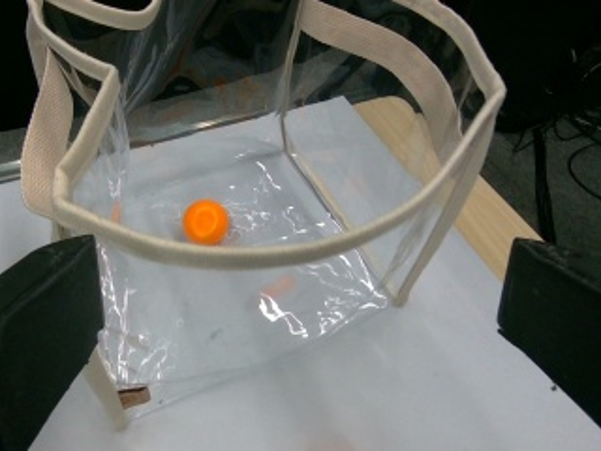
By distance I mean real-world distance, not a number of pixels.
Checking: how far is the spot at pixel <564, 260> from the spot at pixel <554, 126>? 71 in
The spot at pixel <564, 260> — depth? 3 in
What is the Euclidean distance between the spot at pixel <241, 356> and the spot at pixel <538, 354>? 10 in
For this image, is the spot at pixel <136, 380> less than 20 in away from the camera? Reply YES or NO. YES
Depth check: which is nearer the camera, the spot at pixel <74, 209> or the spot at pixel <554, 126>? The spot at pixel <74, 209>
